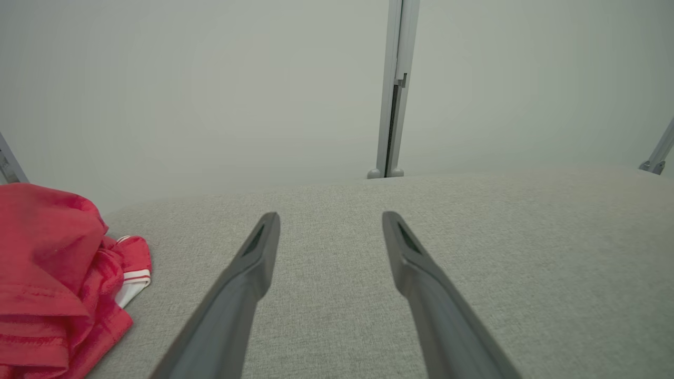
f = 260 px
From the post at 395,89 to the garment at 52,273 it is seven hundred thirty-three millimetres.
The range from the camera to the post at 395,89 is seven hundred two millimetres.
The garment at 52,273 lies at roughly one hundred seventy-four millimetres from the camera.
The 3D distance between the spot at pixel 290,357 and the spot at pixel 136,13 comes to seven hundred thirty-two millimetres.
